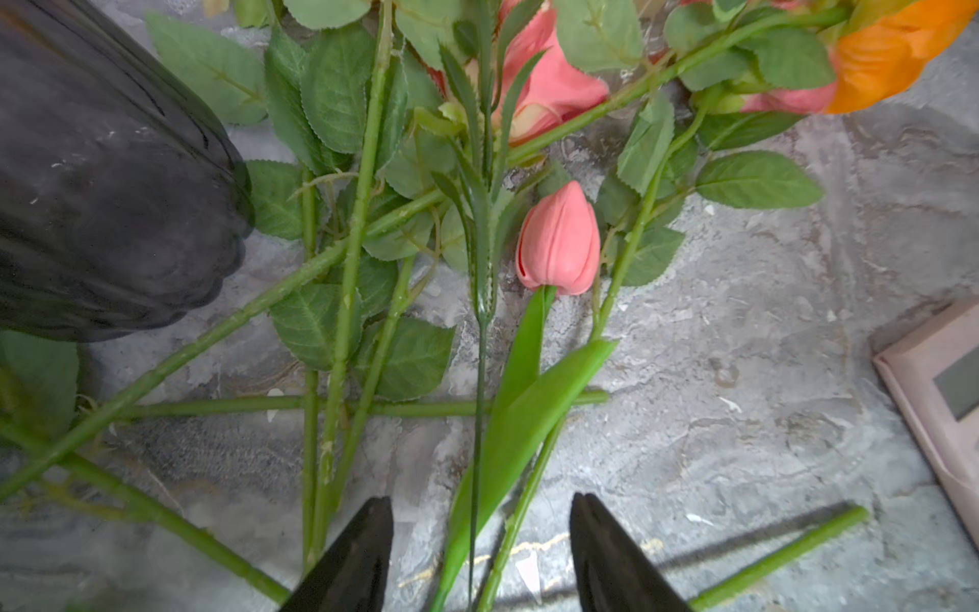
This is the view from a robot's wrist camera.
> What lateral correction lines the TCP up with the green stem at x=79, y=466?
142 mm to the left
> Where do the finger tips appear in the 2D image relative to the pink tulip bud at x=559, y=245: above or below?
below
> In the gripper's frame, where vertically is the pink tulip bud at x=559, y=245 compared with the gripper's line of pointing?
49 mm up
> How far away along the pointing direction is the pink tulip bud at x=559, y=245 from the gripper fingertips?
approx. 71 mm
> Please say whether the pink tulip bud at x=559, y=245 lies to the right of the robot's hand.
yes
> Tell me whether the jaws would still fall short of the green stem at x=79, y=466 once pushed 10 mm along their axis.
yes
